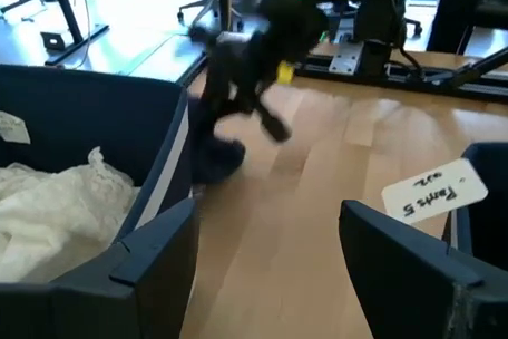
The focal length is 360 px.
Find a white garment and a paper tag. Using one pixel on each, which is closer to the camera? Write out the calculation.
White garment: at (41, 221), depth ≈ 25.7 cm
Paper tag: at (445, 189), depth ≈ 19.3 cm
Depths: 19.3 < 25.7
Closer to the camera: paper tag
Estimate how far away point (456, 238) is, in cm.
18.0
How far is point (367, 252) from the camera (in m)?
0.085
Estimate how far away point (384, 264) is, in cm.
7.7
